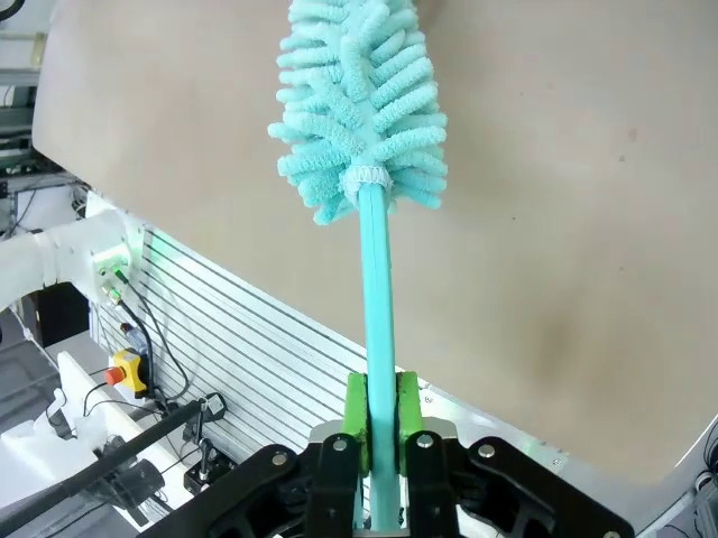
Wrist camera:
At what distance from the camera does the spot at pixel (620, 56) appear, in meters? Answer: Depth: 0.235 meters.
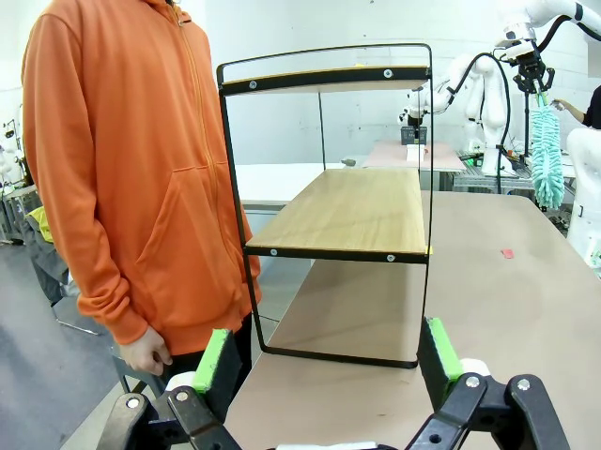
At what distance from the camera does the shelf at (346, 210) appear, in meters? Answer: Depth: 0.460 meters.
